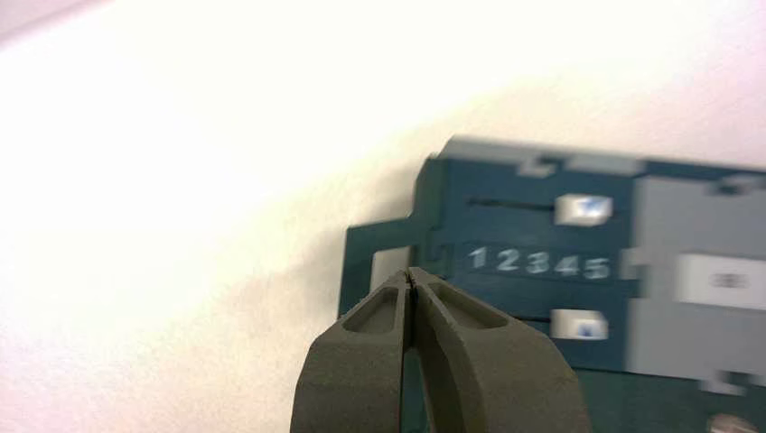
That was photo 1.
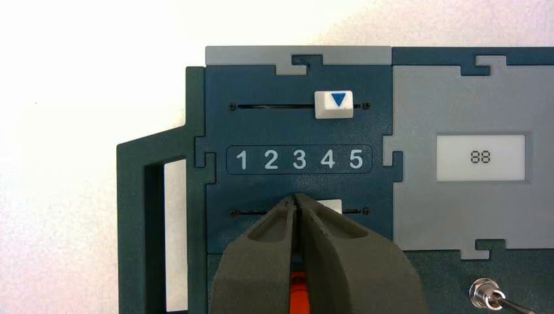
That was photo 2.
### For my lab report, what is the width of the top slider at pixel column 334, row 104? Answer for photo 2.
18mm.

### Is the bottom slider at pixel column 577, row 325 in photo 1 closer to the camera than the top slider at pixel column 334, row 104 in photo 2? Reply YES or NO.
NO.

